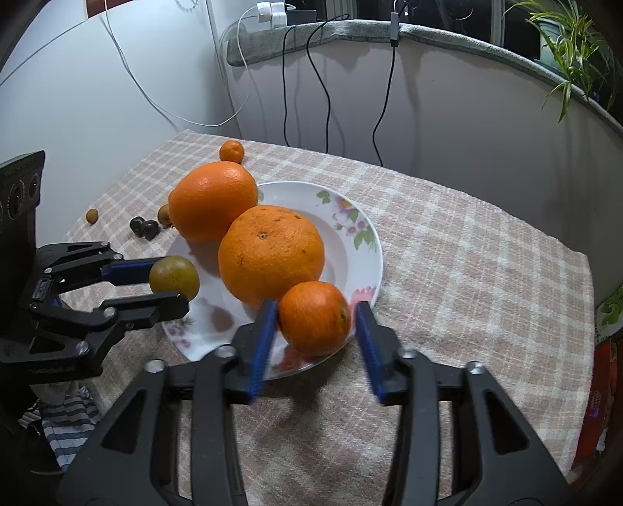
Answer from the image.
How far is the small mandarin from me, looking through this camera?
1: 9.7 inches 2: 4.3 inches 3: 14.5 inches 4: 6.4 inches
2
How wide must the gripper open to fit around the small mandarin?
1: 2.6 inches 2: 1.4 inches
2
How far does the rougher orange lie from the point of view of this shot?
1: 9.9 inches 2: 5.3 inches
2
How far do you reckon the white floral plate @ x=366, y=249 is from the blurred green-brown fruit @ x=174, y=277?
1: 2.8 inches 2: 1.5 inches 3: 5.1 inches 4: 0.8 inches
3
Looking at this photo, what's the depth of the white floral plate?
1: 6.8 inches 2: 9.5 inches 3: 4.8 inches
1
